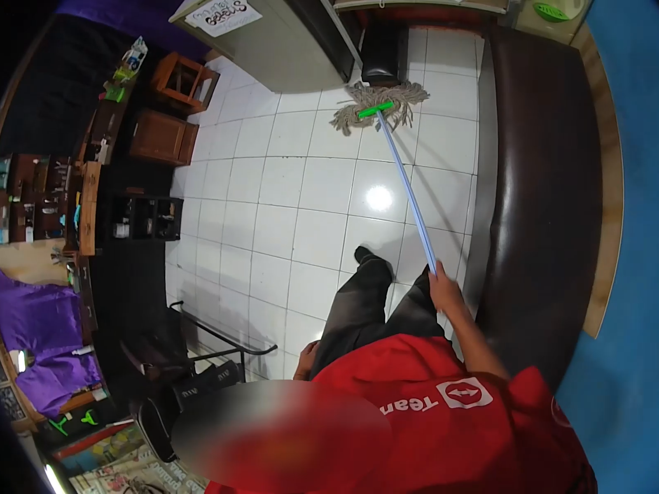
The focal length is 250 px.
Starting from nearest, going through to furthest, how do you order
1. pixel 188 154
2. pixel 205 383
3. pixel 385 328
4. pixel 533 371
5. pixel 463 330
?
pixel 533 371, pixel 463 330, pixel 385 328, pixel 205 383, pixel 188 154

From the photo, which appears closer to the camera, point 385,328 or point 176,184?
point 385,328

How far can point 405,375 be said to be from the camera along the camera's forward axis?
1.090ft

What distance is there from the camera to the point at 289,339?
149.4 centimetres

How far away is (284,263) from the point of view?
149.8 centimetres

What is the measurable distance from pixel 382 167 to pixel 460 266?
0.639 metres

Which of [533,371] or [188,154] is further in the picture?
[188,154]

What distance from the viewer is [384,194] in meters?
1.251

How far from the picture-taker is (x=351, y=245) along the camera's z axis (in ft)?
4.305

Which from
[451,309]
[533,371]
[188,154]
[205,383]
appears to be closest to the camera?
[533,371]

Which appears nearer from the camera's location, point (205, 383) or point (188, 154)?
point (205, 383)

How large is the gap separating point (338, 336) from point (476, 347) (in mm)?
298

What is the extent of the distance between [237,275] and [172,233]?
0.757 meters

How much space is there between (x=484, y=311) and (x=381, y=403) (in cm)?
52.7

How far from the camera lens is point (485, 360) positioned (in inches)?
13.25

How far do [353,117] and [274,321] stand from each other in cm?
132.0

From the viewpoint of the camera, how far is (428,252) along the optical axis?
0.607 meters

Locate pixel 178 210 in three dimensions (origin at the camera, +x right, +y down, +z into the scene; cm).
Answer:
(-132.0, -31.7, 190.5)

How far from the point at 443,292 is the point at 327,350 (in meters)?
0.282

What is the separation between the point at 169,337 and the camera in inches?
57.51

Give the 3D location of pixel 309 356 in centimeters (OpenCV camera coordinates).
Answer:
(-5.7, 27.6, 59.9)

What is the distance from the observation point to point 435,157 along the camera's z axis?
3.677 ft

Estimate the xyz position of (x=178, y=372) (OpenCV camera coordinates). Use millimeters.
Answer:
(-791, 622, 1003)
